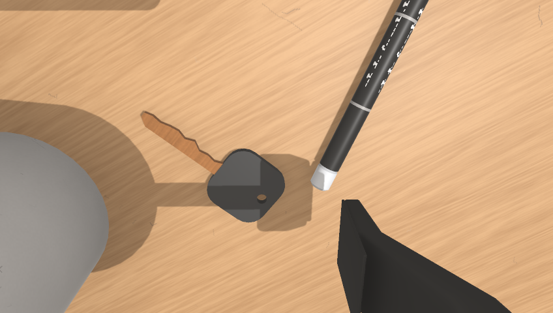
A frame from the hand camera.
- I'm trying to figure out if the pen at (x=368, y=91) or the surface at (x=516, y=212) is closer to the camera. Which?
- The pen at (x=368, y=91)
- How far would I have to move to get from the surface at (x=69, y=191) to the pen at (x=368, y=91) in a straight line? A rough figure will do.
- 0.11 metres
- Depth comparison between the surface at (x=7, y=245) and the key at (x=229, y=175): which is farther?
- The key at (x=229, y=175)
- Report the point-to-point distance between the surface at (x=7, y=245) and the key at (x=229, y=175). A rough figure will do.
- 0.07 metres
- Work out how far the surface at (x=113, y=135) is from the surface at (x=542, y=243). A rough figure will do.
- 0.18 metres
